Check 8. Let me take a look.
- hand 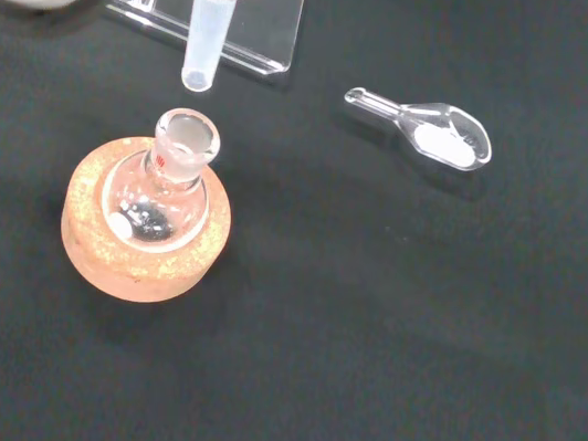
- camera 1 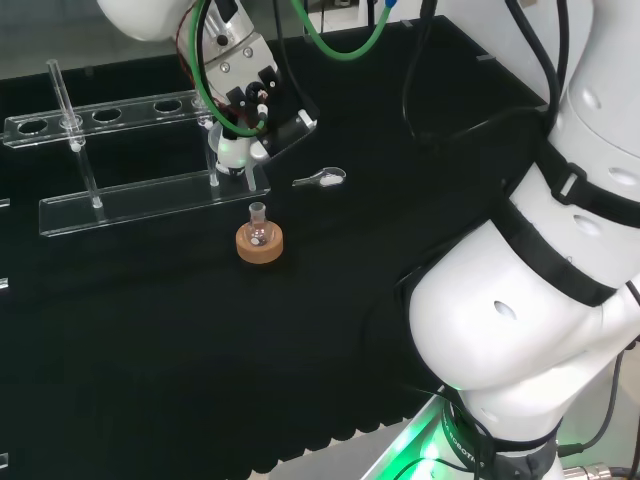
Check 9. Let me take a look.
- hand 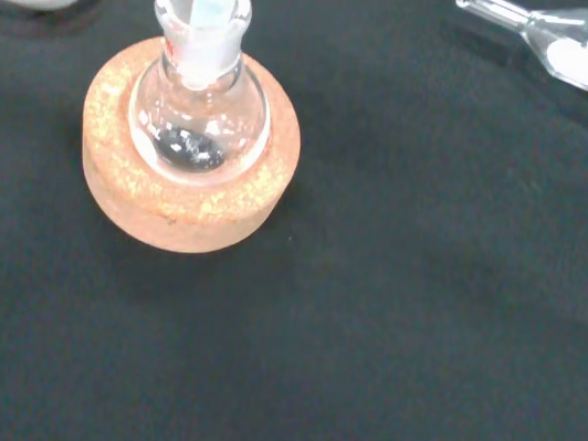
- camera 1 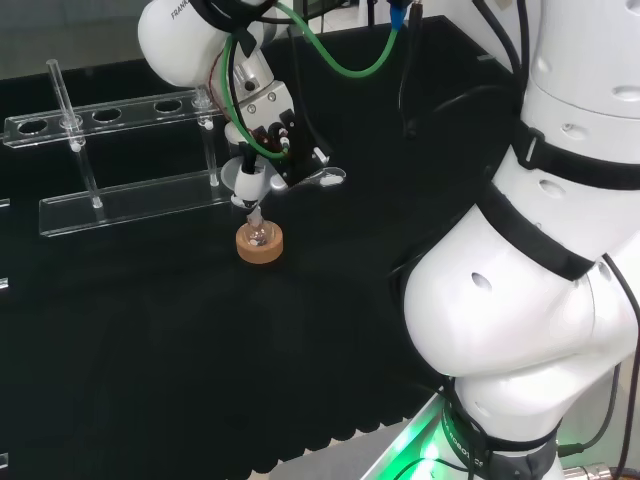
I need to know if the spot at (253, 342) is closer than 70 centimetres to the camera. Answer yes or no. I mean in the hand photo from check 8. yes
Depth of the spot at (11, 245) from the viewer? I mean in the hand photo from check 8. 31.8 centimetres
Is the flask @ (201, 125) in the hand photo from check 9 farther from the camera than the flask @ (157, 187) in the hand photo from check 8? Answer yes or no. no
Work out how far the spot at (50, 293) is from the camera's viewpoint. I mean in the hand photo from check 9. 23.3 centimetres
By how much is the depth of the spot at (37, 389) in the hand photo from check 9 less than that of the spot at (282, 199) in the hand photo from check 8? 17.4 centimetres
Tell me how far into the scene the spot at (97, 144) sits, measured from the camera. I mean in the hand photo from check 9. 23.0 centimetres
